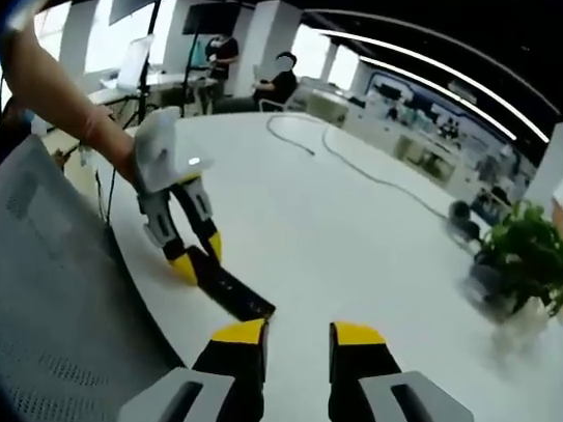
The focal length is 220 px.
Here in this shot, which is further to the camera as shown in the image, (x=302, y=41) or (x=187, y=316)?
(x=302, y=41)

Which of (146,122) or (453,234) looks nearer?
(146,122)

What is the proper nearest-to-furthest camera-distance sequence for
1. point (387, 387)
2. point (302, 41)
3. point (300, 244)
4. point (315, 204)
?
point (387, 387)
point (300, 244)
point (315, 204)
point (302, 41)

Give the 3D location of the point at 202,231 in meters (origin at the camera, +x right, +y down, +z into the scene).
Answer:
(-0.104, 0.027, 0.274)

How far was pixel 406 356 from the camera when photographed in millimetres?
226

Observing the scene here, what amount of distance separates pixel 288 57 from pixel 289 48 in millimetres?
1380

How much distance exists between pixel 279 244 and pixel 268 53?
136.71 inches

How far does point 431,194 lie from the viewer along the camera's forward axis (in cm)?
76.3

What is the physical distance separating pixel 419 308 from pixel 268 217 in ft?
1.070

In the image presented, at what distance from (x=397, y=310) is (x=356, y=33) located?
15.762 ft

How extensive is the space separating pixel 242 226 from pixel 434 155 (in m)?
2.629

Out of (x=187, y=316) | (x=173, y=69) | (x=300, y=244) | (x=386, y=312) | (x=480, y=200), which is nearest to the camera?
(x=187, y=316)

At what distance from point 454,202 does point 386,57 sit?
14.627ft

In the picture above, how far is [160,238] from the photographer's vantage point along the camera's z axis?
0.735ft

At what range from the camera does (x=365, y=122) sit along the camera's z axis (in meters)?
2.346

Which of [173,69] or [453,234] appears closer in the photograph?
[453,234]

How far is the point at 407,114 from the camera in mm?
3048

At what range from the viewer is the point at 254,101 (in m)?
2.042

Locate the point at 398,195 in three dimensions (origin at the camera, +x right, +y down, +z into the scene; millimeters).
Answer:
(383, -53, 645)

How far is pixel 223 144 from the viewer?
62.5cm

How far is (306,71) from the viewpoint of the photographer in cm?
368.5

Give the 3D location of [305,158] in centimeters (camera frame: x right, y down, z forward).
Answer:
(7.5, -16.8, 68.1)

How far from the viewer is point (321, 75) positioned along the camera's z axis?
3903mm
